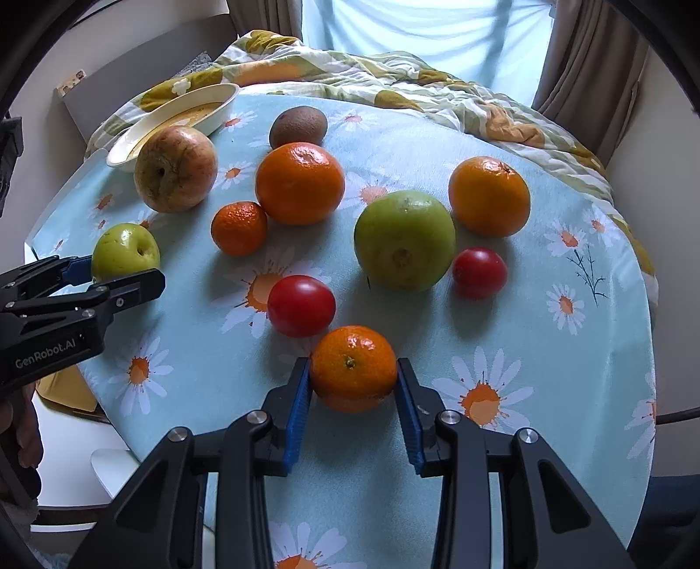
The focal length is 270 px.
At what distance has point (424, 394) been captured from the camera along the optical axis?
0.287 ft

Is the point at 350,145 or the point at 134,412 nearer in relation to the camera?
the point at 134,412

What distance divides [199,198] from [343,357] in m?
0.16

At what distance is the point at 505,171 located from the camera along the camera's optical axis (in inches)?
5.32

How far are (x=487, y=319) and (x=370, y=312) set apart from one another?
7.0 cm

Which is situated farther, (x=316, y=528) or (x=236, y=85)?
(x=236, y=85)

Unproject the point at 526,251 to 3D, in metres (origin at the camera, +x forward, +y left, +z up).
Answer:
(0.167, -0.130, 0.036)

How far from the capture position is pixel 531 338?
0.450ft

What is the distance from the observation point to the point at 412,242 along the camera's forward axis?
11.6 cm

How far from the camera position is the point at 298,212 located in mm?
150

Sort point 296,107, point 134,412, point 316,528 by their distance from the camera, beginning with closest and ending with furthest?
point 316,528
point 134,412
point 296,107

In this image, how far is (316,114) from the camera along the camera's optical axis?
19.6cm

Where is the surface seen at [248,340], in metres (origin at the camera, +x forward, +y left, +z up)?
(0.139, 0.056, -0.022)

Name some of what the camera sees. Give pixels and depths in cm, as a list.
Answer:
- small mandarin [353, 367]: 9.8 cm

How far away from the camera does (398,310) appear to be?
0.482ft

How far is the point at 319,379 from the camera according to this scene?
10.2 centimetres

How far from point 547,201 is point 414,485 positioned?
0.26 m

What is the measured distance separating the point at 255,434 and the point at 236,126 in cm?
32.5
